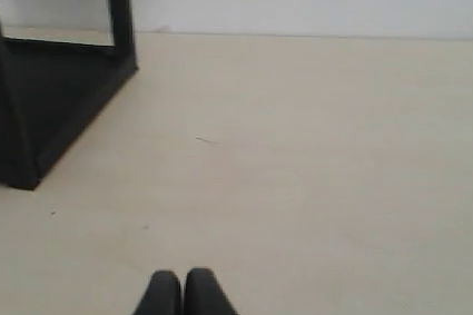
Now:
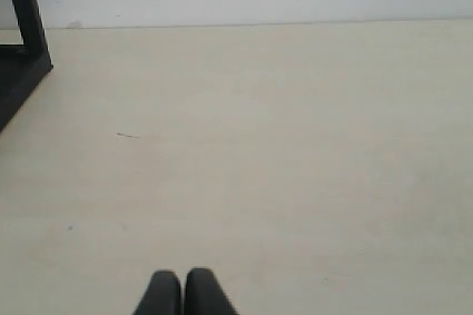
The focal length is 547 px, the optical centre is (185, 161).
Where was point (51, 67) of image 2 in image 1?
[137, 69]
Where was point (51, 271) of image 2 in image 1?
[125, 269]
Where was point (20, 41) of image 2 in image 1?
[111, 43]
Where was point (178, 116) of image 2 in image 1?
[258, 129]
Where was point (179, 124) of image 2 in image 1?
[259, 137]
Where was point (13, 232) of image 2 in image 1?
[92, 226]
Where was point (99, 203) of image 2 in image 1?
[175, 207]
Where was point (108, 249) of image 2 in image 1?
[180, 255]
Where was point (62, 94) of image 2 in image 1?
[146, 97]
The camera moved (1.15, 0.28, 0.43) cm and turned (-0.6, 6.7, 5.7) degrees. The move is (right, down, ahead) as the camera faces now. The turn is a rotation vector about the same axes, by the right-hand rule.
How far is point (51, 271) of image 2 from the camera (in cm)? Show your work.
In image 1: (125, 269)
Lens distortion: small
Without the rotation = (125, 269) rotated by (0.6, -6.7, -5.7) degrees = (70, 274)
Disparity in x = 70 - 51 = 19 px
Pixels from centre = 70 - 185 = -115 px
Depth = (focal length * move right - pixels from centre * move ahead) / disparity = (547 * 1.15 - (-115) * 0.43) / 19 = (629.05 - (-49.45)) / 19 = 678.5 / 19 = 35.7 cm
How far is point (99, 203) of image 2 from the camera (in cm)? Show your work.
In image 1: (175, 207)
Lens distortion: small
Without the rotation = (175, 207) rotated by (0.6, -6.7, -5.7) degrees = (115, 206)
Disparity in x = 115 - 99 = 16 px
Pixels from centre = 115 - 185 = -70 px
Depth = (focal length * move right - pixels from centre * move ahead) / disparity = (547 * 1.15 - (-70) * 0.43) / 16 = (629.05 - (-30.1)) / 16 = 659.15 / 16 = 41.2 cm
